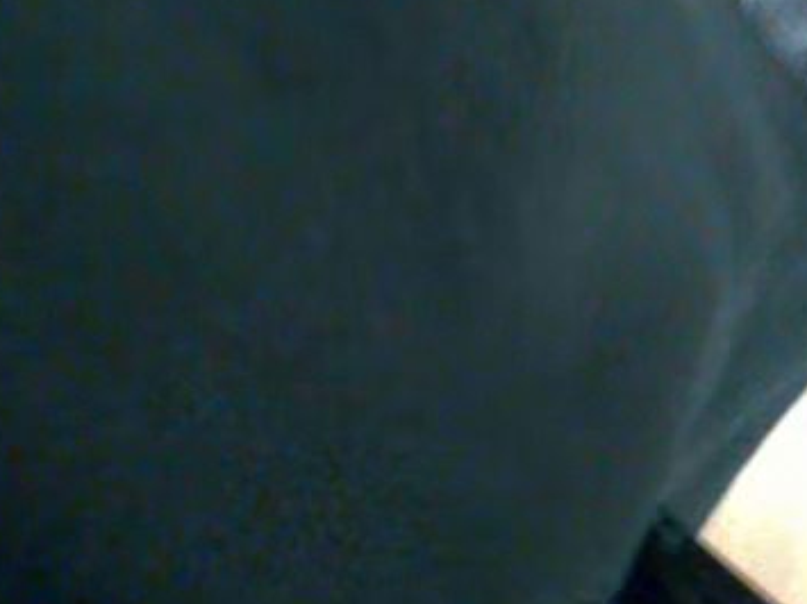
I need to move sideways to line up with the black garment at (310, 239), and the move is 1.9cm left.
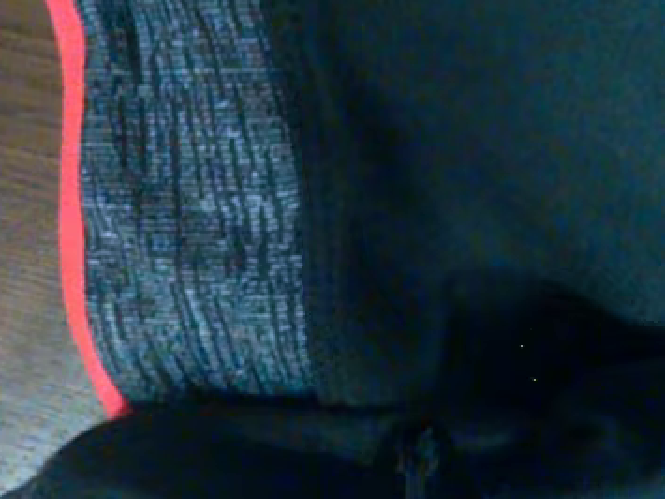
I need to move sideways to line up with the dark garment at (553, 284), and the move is 2.4cm right.
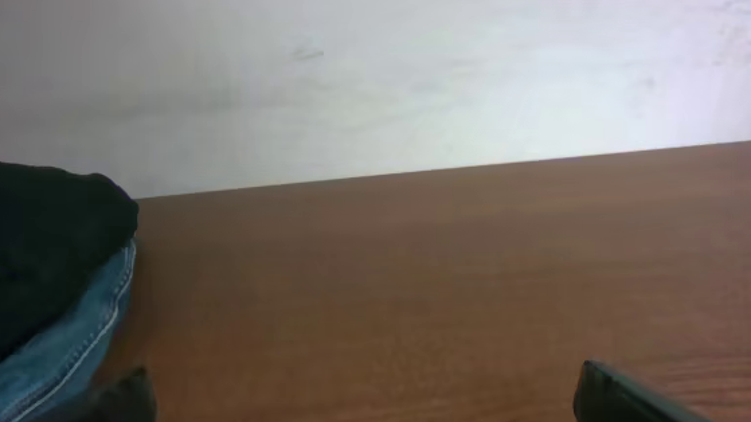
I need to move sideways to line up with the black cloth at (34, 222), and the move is 26.1cm left.
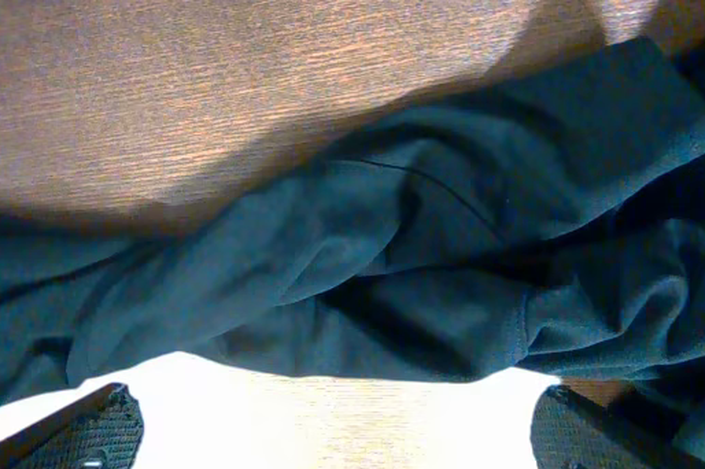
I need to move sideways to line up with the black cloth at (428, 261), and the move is 3.9cm right.
